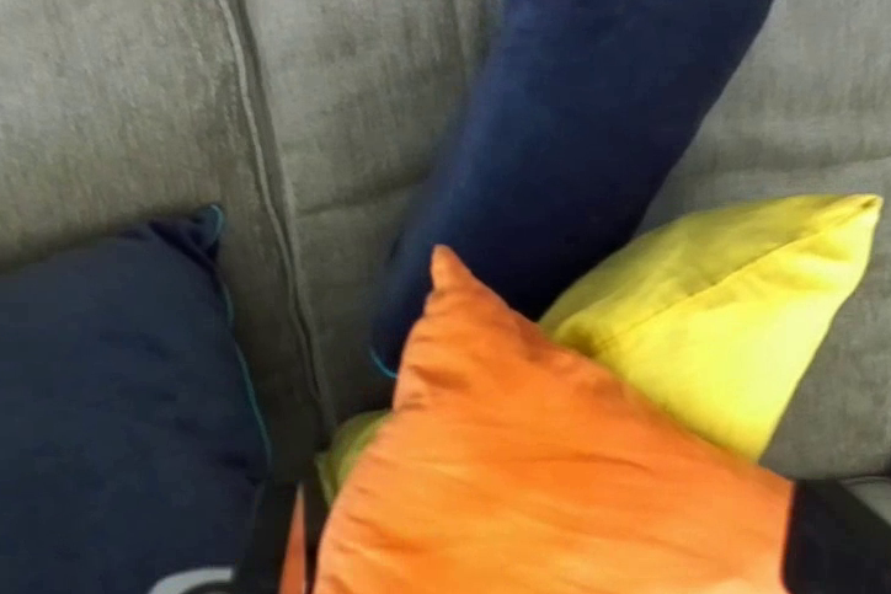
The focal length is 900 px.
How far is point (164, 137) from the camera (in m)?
0.705
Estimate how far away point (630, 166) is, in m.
0.620
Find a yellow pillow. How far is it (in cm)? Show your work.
Pixel: (698, 312)
Opposite edges: (643, 234), (823, 335)
Apparent size = sqrt((823 - 643)^2 + (335 - 234)^2) = 206 px
Real size: about 13.6 cm
Distance = focal length * real size / apparent size = 900 * 13.6 / 206 = 59.4 cm
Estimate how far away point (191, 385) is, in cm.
65.8
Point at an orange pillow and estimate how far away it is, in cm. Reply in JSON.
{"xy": [550, 552], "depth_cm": 49.7}
